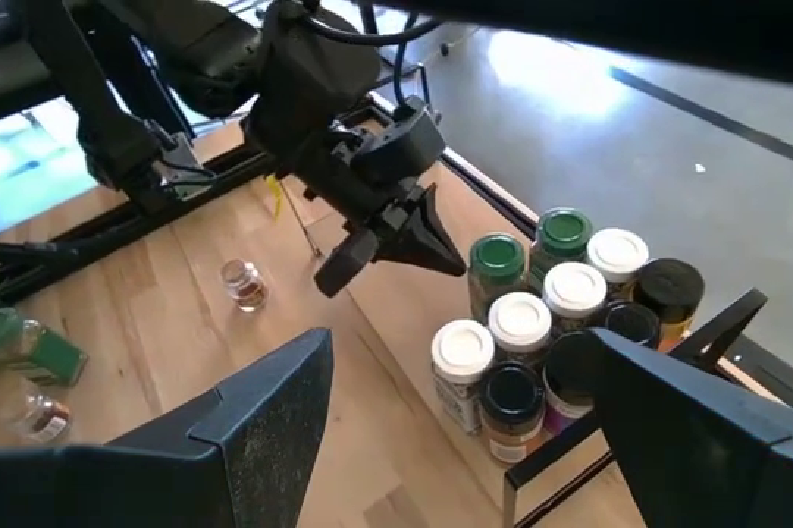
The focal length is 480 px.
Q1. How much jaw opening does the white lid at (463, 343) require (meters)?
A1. About 0.04 meters across.

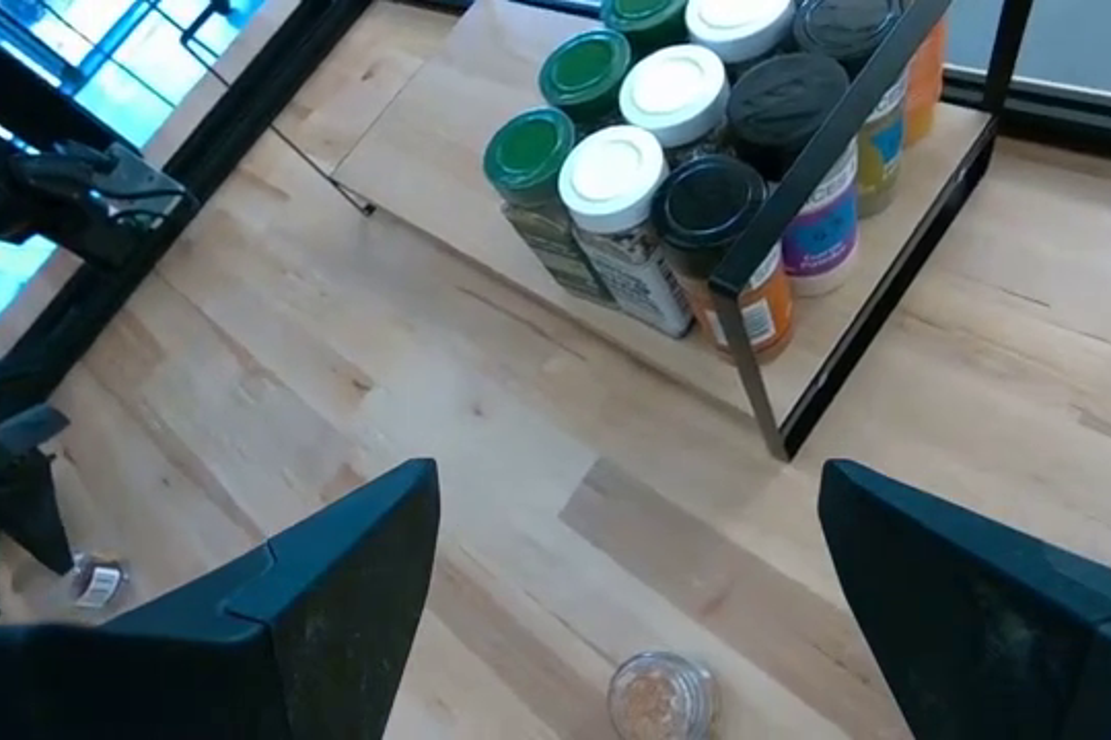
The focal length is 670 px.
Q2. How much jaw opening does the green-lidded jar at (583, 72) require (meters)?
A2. About 0.04 meters across.

